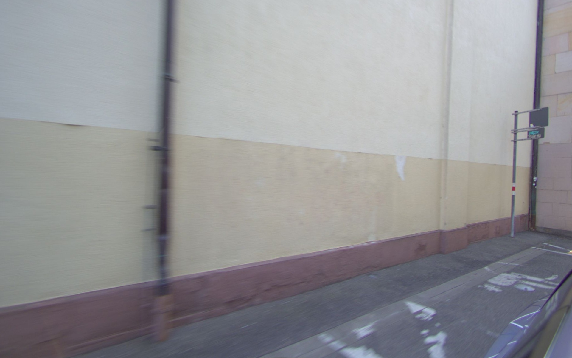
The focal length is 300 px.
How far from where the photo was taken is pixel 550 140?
8.41 m

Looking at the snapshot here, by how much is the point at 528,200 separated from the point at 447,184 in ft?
15.8

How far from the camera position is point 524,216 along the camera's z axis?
817 cm

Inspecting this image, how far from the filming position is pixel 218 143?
9.98 feet

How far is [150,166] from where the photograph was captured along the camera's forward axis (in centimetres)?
268

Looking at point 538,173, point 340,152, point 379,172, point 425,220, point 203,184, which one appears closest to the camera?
point 203,184

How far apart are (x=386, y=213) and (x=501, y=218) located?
448 cm

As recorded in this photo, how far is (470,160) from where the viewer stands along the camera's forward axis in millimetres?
6069

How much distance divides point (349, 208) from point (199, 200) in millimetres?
2174

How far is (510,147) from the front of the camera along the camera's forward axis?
760 cm

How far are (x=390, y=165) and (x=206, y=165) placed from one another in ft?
9.87

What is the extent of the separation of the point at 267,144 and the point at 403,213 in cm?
281

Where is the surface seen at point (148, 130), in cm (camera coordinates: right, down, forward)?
(-120, -39, 266)

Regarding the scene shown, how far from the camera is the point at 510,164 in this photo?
24.8 feet

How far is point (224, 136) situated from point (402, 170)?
10.4 ft

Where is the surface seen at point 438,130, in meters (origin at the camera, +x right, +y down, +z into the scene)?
(2.92, -0.81, 5.53)

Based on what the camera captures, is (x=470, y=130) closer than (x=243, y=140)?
No

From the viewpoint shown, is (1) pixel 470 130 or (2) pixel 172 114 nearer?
(2) pixel 172 114

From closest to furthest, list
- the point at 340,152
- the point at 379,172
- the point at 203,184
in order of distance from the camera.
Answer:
the point at 203,184 → the point at 340,152 → the point at 379,172

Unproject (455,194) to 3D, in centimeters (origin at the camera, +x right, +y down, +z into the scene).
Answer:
(334, 36, 572)

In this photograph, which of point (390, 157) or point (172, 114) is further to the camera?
point (390, 157)

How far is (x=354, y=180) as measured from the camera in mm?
4223

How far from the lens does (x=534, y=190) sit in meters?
8.54
